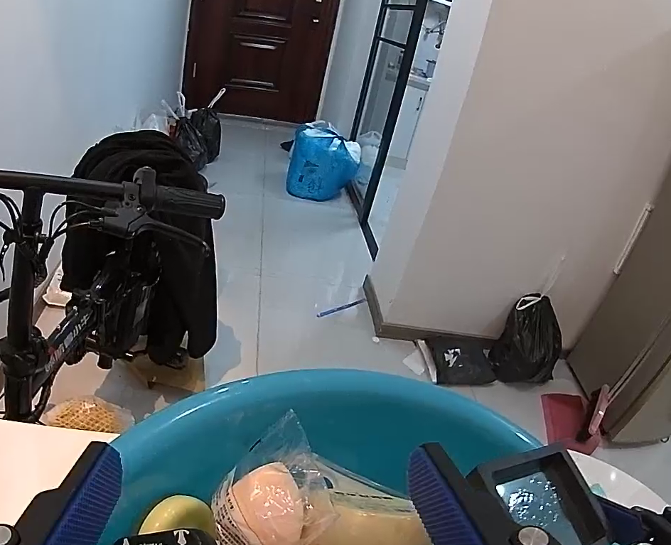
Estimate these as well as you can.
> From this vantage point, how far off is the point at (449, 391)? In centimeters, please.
28.3 cm
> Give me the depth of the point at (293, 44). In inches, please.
133.6 in
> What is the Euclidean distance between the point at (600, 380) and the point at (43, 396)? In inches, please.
74.9 in
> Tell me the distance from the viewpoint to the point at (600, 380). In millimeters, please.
1561 mm
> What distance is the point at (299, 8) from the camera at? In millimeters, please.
3219 mm
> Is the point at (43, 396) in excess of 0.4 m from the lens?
yep
